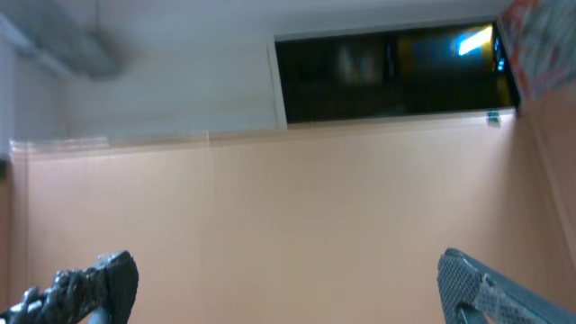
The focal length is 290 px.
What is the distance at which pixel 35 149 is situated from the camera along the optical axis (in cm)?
79.5

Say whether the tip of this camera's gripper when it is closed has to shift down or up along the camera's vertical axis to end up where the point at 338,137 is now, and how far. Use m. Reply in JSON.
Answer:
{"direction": "up", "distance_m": 0.113}

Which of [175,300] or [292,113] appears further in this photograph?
[292,113]

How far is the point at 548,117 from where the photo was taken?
37.40 inches

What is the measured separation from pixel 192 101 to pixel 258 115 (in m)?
0.633

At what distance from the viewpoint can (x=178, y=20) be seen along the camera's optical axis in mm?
2543

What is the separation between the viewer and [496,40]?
9.476 ft

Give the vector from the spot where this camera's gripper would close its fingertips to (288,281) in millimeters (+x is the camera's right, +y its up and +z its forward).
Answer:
(0, -298, 719)

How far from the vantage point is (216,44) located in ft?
9.293

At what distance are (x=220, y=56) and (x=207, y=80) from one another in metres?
0.277

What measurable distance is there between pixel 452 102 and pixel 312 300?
267.8 cm

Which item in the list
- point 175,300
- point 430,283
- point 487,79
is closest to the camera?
point 175,300

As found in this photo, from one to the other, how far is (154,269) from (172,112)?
217.1cm

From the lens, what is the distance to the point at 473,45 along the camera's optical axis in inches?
114.54

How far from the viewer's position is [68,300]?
0.066 m

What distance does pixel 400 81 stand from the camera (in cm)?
280.9

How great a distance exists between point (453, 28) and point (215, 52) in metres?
2.394

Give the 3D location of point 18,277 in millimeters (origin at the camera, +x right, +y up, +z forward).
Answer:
(-662, -282, 708)

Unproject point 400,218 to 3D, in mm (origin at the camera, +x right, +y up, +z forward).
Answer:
(341, -169, 886)

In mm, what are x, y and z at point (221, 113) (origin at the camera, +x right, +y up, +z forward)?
(-625, 454, 2724)

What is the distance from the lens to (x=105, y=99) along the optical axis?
8.676ft

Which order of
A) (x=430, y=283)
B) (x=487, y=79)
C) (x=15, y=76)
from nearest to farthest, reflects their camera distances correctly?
1. (x=430, y=283)
2. (x=15, y=76)
3. (x=487, y=79)

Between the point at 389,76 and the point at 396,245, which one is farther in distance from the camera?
the point at 389,76

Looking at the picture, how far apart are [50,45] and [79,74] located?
0.350 meters

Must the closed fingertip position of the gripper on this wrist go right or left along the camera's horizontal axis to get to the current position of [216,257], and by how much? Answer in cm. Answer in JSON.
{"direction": "left", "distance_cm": 19.8}

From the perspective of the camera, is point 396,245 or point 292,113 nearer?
point 396,245

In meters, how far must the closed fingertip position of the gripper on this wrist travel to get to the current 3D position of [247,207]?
0.758
